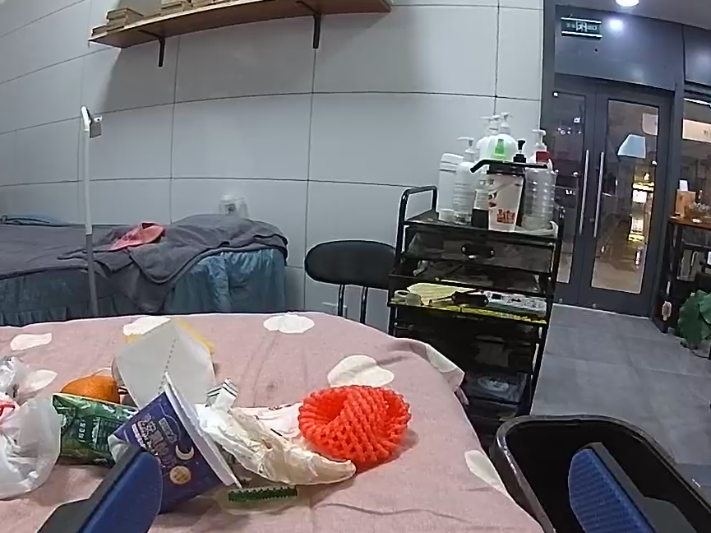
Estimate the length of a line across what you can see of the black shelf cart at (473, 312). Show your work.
True size ≈ 31.5 cm
Endpoints: (389, 302), (548, 322)
Apparent size = √((548 - 389)² + (322 - 302)²) = 160 px
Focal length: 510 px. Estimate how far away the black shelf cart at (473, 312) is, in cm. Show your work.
Distance = focal length × true size / apparent size = 510 × 31.5 / 160 = 100.4 cm
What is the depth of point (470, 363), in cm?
111.4
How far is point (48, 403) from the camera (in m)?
0.309
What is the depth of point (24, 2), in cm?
191.3
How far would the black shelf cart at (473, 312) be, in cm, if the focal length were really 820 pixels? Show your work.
Distance = focal length × true size / apparent size = 820 × 31.5 / 160 = 161.4 cm
